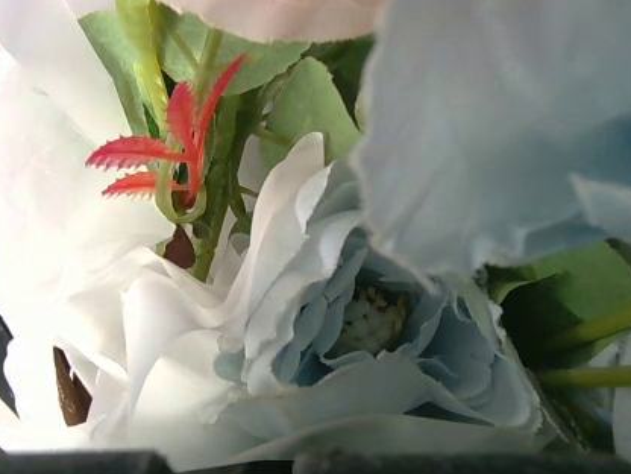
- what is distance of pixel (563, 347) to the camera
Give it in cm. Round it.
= 9
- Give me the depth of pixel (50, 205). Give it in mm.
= 115
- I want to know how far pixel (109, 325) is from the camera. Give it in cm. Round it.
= 10
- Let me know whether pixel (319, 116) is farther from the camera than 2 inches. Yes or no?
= yes
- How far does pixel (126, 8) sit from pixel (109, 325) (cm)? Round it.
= 5
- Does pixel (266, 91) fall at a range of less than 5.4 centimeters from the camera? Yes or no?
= no
